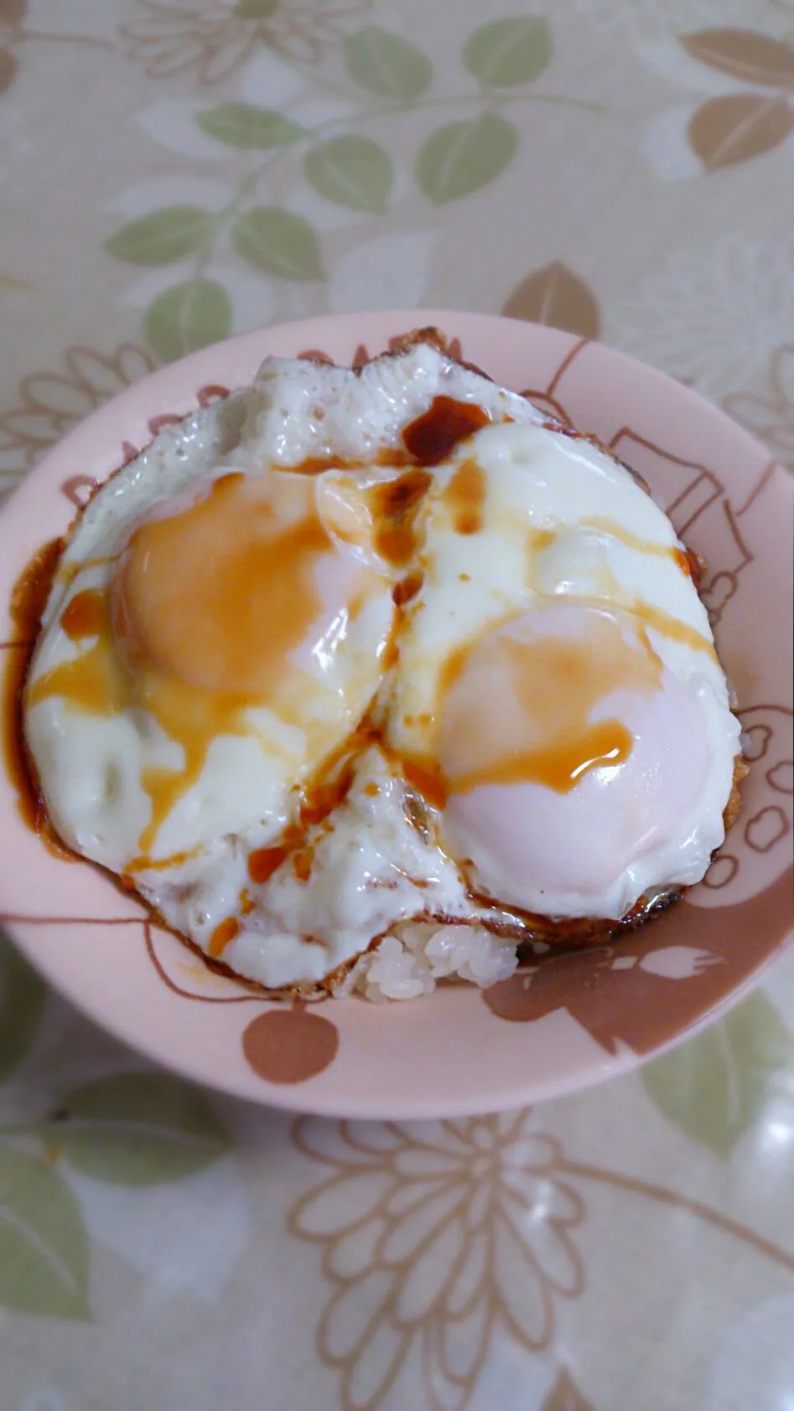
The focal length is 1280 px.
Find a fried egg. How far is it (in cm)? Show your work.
Position in the image: (375, 674)
Opposite edges: (35, 658), (725, 692)
Span in the image = √((725 - 35)² + (692 - 658)²) = 691 px
True span ≈ 13.0 cm
Depth = focal length × true span / span in the image = 1280 × 13.0 / 691 = 24.1 cm
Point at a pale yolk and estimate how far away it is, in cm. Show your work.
Position in the image: (564, 758)
Opposite edges: (533, 911), (592, 606)
Span in the image = √((592 - 533)² + (911 - 606)²) = 311 px
True span ≈ 5.7 cm
Depth = focal length × true span / span in the image = 1280 × 5.7 / 311 = 23.5 cm
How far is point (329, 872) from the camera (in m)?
0.231
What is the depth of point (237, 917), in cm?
24.1
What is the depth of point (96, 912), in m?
0.239
